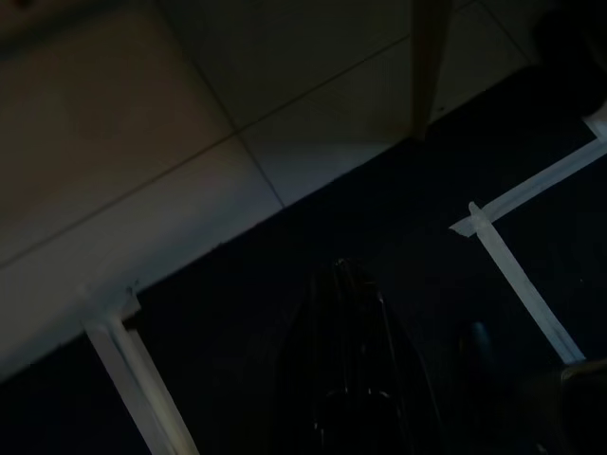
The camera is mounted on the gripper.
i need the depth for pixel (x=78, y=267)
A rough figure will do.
26 inches.

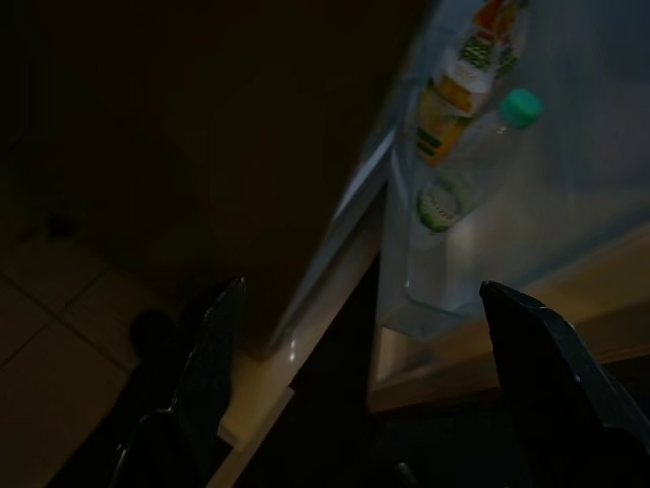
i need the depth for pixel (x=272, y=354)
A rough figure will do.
27 inches.

